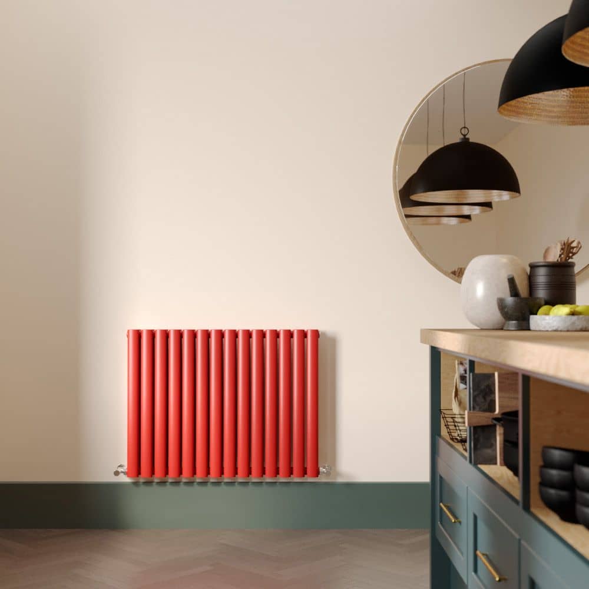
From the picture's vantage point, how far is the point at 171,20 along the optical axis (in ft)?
10.8

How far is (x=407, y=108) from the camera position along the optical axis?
10.8 feet

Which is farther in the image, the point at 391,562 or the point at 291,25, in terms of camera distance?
the point at 291,25

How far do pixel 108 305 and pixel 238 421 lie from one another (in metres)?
0.82

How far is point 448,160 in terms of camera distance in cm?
317

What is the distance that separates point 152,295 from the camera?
3.28m

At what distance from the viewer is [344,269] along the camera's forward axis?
328 cm

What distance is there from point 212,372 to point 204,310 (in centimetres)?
31

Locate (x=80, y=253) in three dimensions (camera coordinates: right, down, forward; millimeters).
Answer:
(-1012, -194, 3279)

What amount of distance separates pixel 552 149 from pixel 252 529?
7.27ft

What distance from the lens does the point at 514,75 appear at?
2.01 meters

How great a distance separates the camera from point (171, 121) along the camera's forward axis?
3.30 meters

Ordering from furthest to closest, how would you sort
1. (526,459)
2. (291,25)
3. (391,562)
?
1. (291,25)
2. (391,562)
3. (526,459)

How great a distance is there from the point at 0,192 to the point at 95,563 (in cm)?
175

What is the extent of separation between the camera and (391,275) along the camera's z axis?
329 centimetres

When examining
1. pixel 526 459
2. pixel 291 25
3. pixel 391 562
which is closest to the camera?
pixel 526 459

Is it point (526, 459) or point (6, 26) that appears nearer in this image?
point (526, 459)

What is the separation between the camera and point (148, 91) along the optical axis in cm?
330

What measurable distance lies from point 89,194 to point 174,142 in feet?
1.56

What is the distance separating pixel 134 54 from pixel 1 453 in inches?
78.1

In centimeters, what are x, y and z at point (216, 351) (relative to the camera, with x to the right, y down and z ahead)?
(-36, 26, 316)

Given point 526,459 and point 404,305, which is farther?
point 404,305

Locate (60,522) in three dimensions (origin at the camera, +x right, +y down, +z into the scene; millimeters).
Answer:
(-1092, 1067, 3244)
